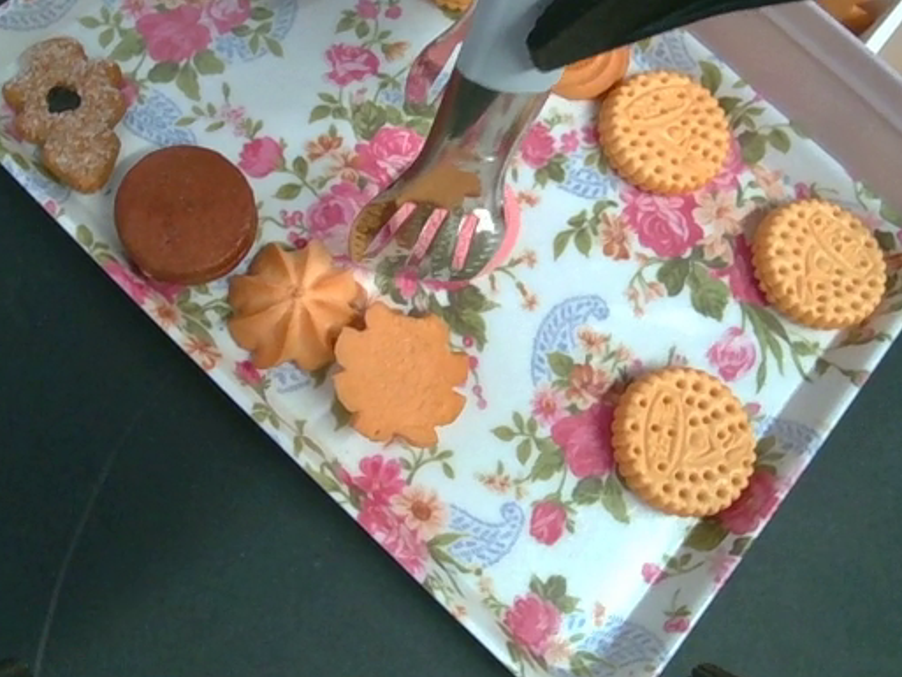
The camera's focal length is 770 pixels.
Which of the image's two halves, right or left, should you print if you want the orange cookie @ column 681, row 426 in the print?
right

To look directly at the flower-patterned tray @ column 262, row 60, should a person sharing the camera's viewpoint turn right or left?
left

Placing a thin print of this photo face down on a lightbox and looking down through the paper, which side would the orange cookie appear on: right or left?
left

